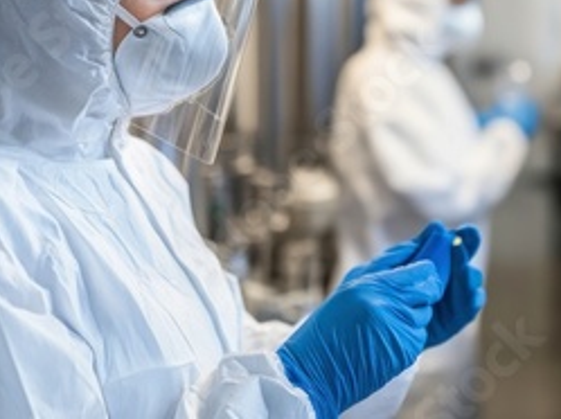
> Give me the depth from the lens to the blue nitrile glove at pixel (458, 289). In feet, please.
6.9 feet
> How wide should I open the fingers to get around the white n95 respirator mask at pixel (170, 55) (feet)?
0.4 feet
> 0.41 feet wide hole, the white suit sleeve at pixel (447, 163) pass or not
nope
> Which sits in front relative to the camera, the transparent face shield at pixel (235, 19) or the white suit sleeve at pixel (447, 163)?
the transparent face shield
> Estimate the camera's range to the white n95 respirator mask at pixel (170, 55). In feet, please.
6.1 feet
